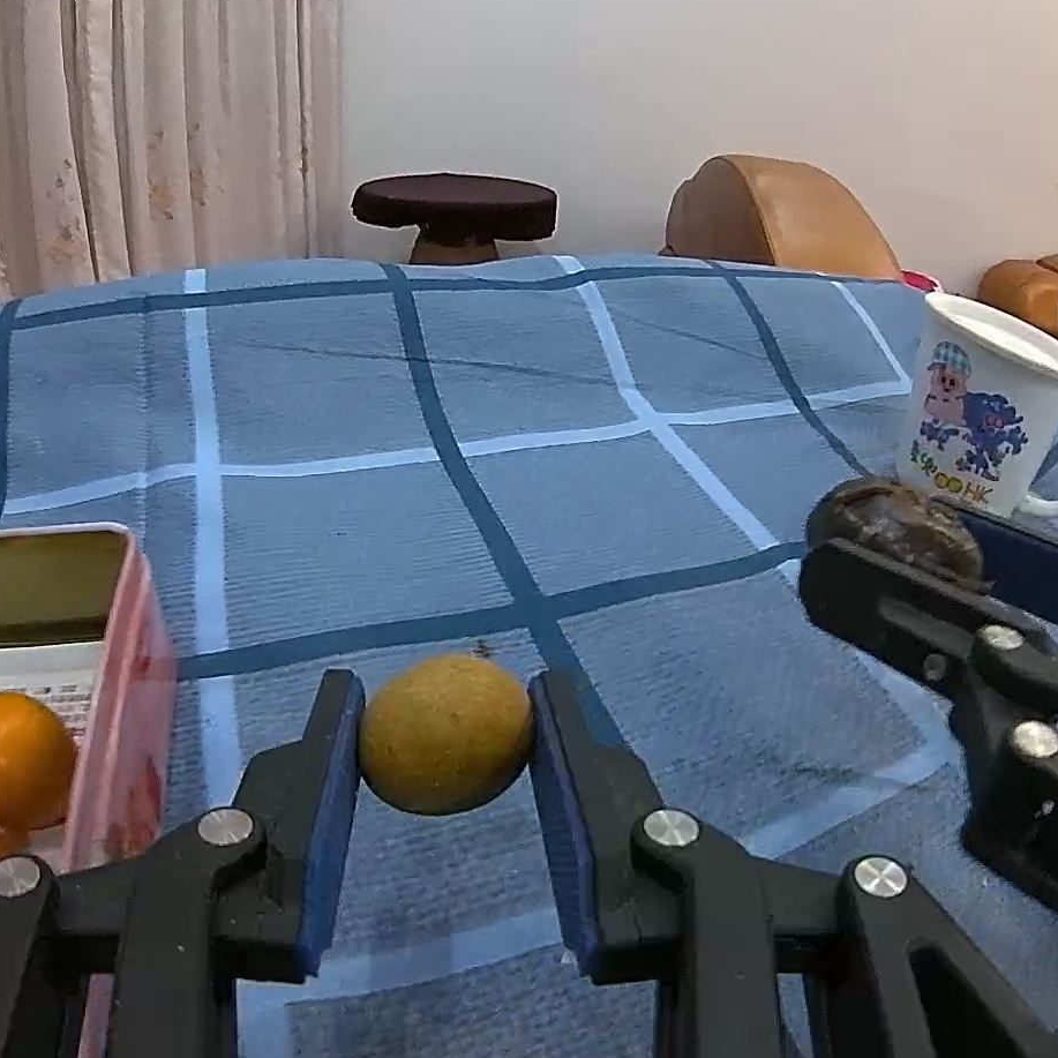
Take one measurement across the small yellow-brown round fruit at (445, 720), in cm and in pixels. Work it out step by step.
True span ≈ 2.6 cm
Edges: (445, 654), (445, 815)
Apparent span = 815 - 654 = 161 px
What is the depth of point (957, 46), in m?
1.629
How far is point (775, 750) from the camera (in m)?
0.181
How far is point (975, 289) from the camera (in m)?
2.081
